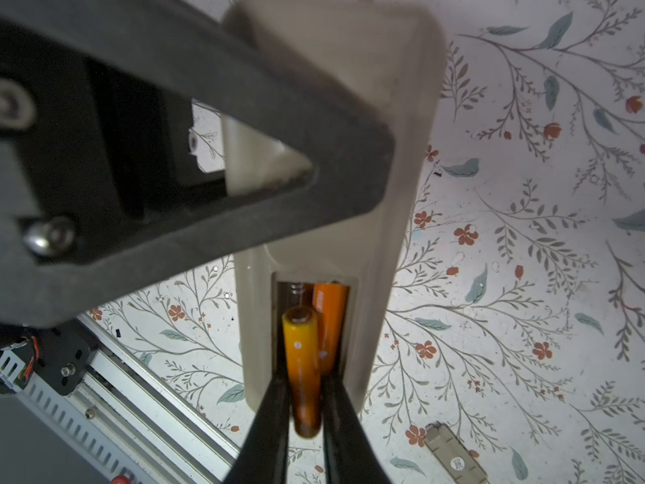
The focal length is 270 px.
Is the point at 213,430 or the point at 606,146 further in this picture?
the point at 213,430

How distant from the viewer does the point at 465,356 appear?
235 millimetres

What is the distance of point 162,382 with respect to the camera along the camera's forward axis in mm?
270

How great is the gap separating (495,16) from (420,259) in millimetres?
182

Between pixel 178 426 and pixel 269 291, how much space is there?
0.287 metres

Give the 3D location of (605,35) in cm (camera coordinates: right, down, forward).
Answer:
(20.3, -14.0, 20.4)

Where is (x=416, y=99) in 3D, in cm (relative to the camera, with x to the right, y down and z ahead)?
(1.9, -2.8, 5.6)

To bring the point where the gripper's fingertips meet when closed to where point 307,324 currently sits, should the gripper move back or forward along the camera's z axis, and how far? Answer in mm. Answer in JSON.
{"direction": "back", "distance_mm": 20}

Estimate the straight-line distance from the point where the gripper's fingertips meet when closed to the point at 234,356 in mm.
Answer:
189

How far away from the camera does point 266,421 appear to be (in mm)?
71

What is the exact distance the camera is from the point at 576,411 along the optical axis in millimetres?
230

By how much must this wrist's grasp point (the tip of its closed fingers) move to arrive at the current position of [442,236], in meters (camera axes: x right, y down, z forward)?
(0.105, -0.053, 0.133)

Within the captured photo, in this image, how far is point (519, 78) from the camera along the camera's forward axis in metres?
0.212

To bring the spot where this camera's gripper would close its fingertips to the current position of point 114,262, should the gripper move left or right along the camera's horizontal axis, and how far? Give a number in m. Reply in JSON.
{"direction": "left", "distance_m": 0.035}

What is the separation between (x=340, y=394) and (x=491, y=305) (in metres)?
0.197

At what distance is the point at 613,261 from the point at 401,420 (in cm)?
20.3

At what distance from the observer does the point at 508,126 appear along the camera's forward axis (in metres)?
0.216

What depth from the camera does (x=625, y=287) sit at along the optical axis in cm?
21.8

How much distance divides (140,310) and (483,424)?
330 millimetres

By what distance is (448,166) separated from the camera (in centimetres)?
22.3

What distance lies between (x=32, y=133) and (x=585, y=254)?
12.04 inches

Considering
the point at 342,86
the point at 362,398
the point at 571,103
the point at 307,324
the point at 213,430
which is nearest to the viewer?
the point at 342,86

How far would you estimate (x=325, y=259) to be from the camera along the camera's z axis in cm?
7.0

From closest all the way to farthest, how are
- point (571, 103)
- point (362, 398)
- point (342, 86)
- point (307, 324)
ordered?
1. point (342, 86)
2. point (307, 324)
3. point (362, 398)
4. point (571, 103)

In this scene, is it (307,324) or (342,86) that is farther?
(307,324)

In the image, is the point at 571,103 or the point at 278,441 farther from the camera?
the point at 571,103

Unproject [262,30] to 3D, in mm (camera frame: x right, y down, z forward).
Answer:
(-11, -37, 49)
